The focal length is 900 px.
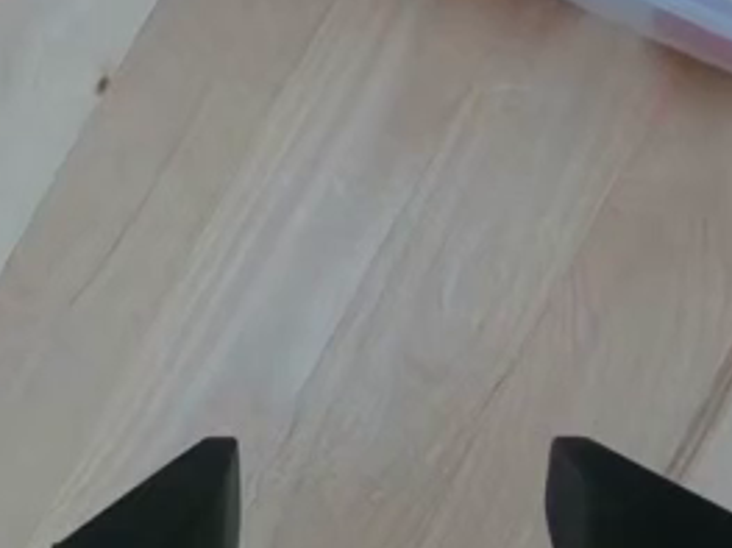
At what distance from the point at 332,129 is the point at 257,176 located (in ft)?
0.082

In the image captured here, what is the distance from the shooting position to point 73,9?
0.267 m

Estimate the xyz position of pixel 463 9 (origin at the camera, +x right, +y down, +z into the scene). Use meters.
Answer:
(0.027, -0.074, 0.259)

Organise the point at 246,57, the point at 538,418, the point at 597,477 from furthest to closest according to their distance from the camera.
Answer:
the point at 246,57
the point at 538,418
the point at 597,477

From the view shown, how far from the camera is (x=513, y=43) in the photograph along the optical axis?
25.6 cm

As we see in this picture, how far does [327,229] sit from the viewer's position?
0.823 ft

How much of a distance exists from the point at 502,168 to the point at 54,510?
0.510 ft

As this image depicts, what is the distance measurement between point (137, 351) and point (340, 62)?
0.327 ft

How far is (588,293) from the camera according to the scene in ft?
0.799

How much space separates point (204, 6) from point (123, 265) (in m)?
0.079

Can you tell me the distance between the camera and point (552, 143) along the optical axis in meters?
0.251

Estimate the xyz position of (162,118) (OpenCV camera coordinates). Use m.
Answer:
(-0.059, -0.045, 0.260)

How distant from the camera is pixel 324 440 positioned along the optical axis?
9.50 inches

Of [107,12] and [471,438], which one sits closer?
[471,438]

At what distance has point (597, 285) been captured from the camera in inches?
9.59

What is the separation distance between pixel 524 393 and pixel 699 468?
4.8cm

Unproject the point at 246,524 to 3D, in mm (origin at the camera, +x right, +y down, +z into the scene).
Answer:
(-32, 68, 239)

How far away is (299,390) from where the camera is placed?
244 mm

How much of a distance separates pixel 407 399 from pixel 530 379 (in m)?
0.033

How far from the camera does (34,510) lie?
24.3 cm

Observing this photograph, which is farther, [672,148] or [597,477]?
[672,148]

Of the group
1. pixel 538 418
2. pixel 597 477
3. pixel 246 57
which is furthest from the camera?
pixel 246 57
